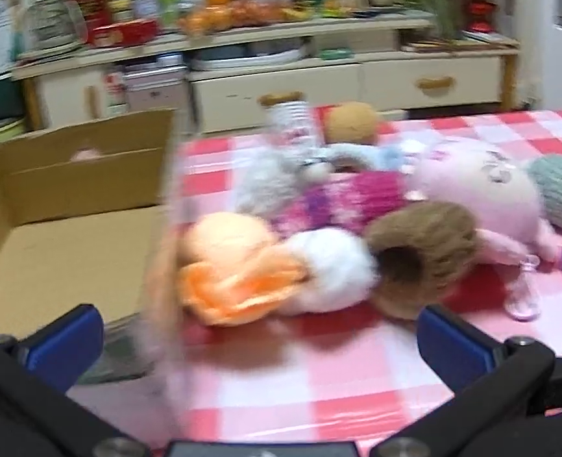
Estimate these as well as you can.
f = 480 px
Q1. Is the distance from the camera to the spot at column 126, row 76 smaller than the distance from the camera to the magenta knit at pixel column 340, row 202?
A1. nope

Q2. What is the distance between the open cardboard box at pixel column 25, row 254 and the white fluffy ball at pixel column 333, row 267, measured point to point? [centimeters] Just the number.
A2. 29.6

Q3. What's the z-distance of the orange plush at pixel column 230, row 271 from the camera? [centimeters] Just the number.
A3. 27.4

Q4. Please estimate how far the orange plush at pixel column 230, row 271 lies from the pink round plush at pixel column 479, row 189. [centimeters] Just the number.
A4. 17.1

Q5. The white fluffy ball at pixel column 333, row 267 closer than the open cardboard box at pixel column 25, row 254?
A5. yep

